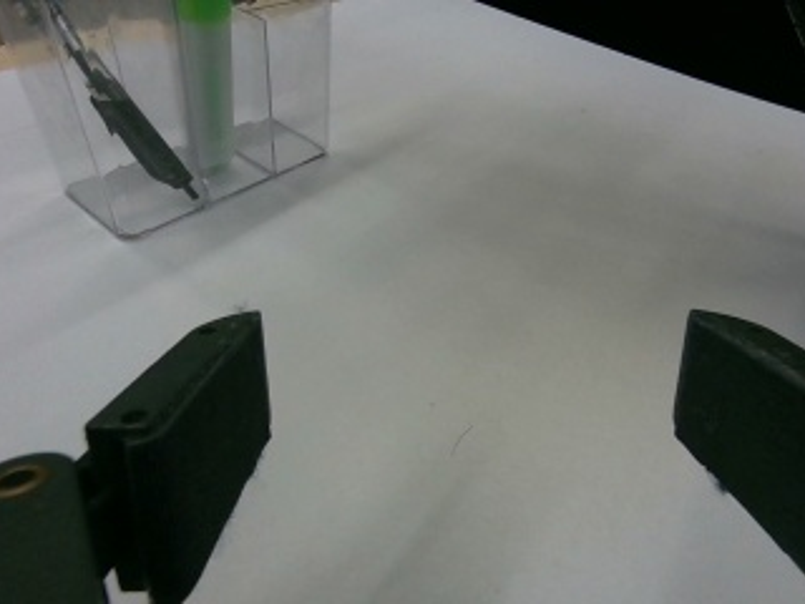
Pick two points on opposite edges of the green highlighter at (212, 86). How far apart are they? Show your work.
True size ~ 2.0 cm
Endpoints: (187, 88), (232, 86)
Size in the image = sqrt((232 - 187)**2 + (88 - 86)**2) = 45 px
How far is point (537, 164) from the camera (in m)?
0.341
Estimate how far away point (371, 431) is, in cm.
18.9
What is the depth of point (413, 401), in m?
0.201
